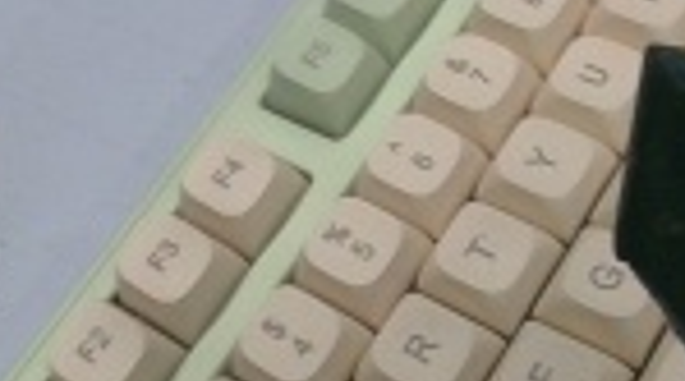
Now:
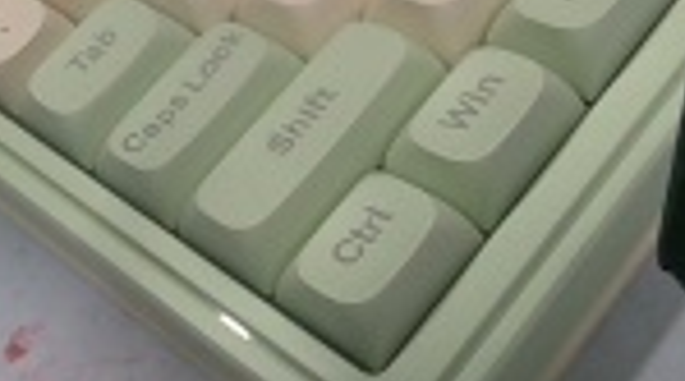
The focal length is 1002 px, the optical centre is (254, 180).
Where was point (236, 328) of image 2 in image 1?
out of view
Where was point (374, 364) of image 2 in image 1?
out of view
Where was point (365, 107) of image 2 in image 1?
out of view
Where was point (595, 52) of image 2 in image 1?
out of view
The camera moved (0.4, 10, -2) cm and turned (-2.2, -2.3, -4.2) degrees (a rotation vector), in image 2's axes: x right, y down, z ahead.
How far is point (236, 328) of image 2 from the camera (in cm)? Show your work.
Same point in image 1: out of view, so can't triangulate
Depth by eye ~ 13.2 cm
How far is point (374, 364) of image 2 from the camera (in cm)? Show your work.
Same point in image 1: out of view, so can't triangulate
Depth by eye ~ 12.3 cm
